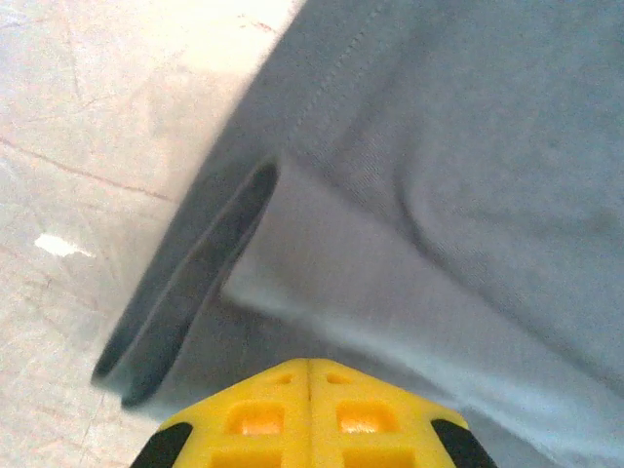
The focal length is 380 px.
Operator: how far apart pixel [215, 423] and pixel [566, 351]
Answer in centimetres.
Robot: 13.0 cm
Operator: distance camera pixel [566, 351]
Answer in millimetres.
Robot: 135 mm
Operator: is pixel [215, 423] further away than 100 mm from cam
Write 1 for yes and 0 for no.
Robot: 0
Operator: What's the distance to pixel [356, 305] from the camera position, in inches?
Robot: 4.3 in
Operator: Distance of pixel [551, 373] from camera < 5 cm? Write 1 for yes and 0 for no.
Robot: 0
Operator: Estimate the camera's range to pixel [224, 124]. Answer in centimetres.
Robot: 9.7 cm
